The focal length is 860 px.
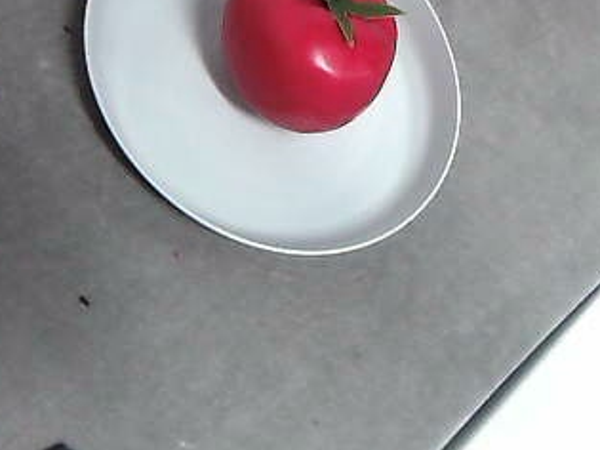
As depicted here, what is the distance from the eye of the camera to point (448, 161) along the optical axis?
439mm

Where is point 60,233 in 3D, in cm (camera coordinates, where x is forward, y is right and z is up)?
(37.3, -9.9, -0.4)

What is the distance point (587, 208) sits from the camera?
48.1 centimetres

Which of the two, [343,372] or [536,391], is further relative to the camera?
[536,391]

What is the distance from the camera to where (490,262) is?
0.45 meters

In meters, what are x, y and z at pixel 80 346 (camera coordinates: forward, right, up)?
(0.362, -0.089, -0.050)

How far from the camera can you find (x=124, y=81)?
1.303 feet

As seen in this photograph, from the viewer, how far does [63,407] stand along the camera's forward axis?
353 mm

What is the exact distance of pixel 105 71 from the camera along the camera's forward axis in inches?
15.39

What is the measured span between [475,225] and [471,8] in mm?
132

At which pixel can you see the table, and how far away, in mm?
[576,46], 515 mm

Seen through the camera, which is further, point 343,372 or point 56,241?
point 343,372

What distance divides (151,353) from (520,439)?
18.7 cm

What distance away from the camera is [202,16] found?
42.4cm

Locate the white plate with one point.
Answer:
(185, 140)

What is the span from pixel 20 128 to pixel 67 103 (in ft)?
0.08

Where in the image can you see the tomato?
(309, 39)

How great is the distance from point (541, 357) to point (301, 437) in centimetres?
14.0

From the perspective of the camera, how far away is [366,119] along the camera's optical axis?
442 millimetres

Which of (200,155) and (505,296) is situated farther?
(505,296)
